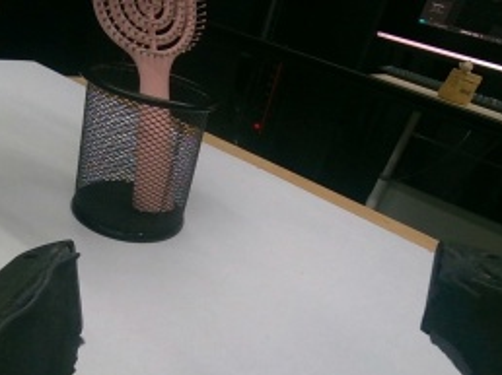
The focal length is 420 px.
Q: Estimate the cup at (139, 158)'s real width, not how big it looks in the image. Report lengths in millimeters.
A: 75 mm, roughly.
